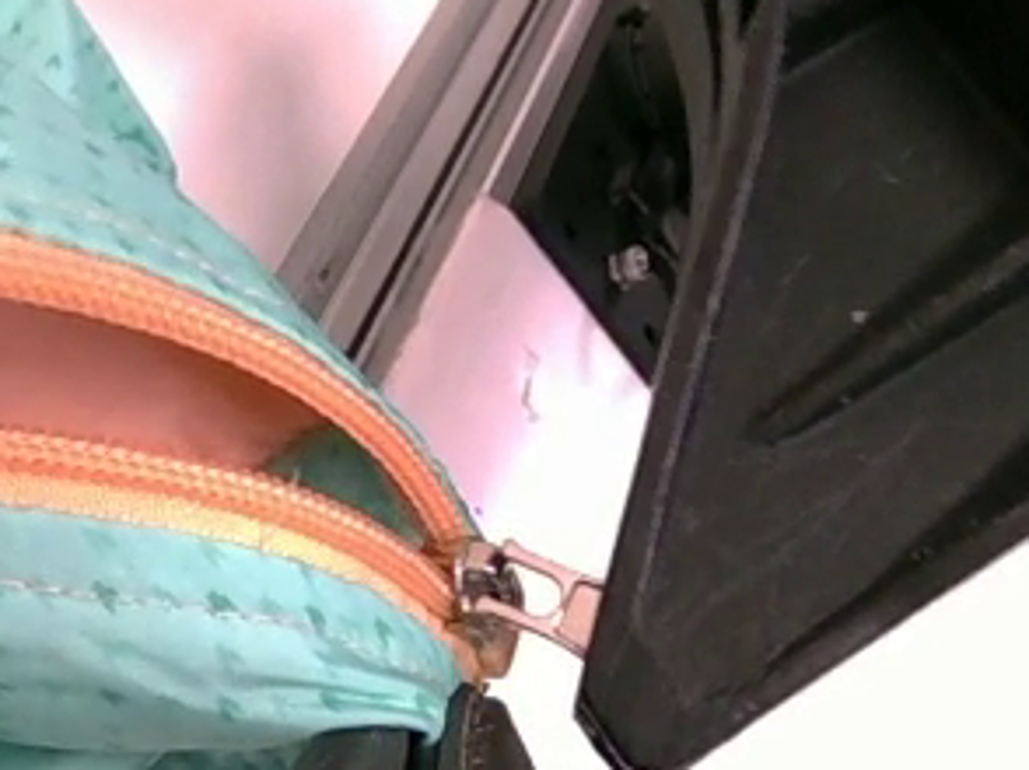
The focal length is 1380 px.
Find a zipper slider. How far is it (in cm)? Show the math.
Pixel: (488, 572)
Edge pixels: (460, 609), (600, 609)
Size in pixels = 600 - 460 = 140 px
True size: about 1.5 cm
Depth = focal length * true size / size in pixels = 1380 * 1.5 / 140 = 14.8 cm
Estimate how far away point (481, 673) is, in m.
0.153
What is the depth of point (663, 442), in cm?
14.6
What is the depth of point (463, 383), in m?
0.333
